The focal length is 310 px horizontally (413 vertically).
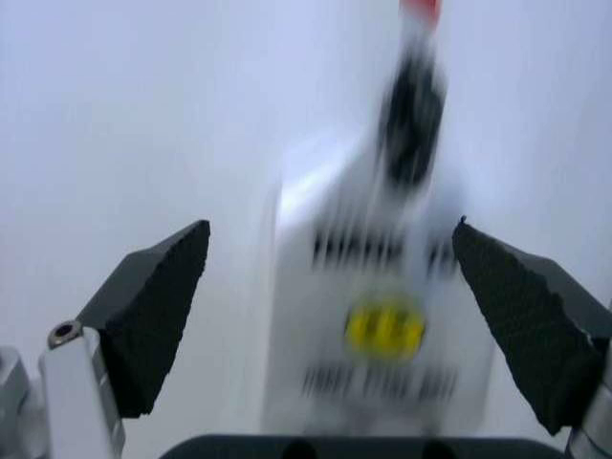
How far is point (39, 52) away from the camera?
295 mm

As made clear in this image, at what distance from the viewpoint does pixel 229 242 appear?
1.237ft

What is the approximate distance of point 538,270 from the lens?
0.288 ft

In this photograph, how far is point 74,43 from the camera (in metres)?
0.301

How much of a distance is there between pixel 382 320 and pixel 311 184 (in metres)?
0.171

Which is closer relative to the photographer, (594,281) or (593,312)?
(593,312)

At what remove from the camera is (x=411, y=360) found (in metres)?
0.429

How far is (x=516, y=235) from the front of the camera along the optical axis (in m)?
0.490

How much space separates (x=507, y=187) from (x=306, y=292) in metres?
0.332

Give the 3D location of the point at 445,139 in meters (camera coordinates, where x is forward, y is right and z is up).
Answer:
(0.426, 0.192, 0.095)

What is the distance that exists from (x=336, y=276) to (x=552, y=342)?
12.54 inches

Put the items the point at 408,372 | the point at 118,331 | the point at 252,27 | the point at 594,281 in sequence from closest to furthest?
the point at 118,331, the point at 252,27, the point at 408,372, the point at 594,281

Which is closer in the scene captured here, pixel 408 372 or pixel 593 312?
pixel 593 312

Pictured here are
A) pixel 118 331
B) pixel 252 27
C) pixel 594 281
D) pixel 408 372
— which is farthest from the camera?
pixel 594 281

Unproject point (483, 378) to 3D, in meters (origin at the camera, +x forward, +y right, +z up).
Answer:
(0.443, 0.255, -0.157)

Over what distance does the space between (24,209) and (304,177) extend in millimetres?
295

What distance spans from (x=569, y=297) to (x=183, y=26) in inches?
14.03

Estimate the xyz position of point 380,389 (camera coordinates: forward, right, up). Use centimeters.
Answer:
(43.0, 10.4, -16.4)

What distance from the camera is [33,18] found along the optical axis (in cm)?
29.0

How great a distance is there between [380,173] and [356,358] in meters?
0.188

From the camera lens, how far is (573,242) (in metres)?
0.526

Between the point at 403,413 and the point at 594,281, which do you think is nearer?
the point at 403,413

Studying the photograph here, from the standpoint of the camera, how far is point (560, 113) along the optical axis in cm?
46.7
